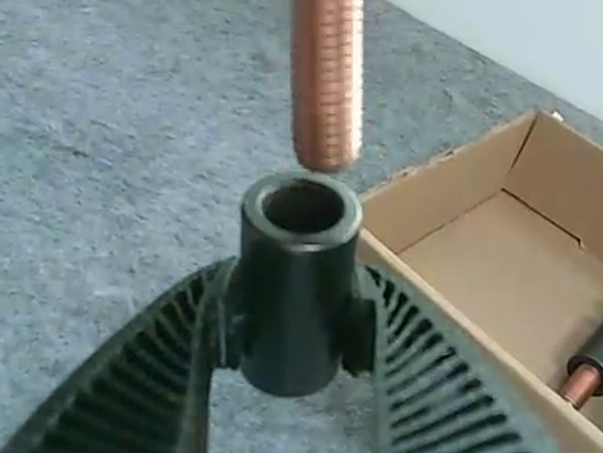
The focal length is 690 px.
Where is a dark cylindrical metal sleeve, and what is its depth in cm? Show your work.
Location: (303, 217)
Endpoints: (232, 277), (352, 291)
Apparent size = √((352 - 232)² + (291 - 277)²) = 121 px
Real size ≈ 2.1 cm
Depth = focal length × real size / apparent size = 690 × 2.1 / 121 = 12.0 cm
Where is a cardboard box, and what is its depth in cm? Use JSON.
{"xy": [527, 228], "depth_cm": 35.2}
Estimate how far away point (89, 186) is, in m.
0.307
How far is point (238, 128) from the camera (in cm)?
36.8
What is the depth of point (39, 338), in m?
0.241
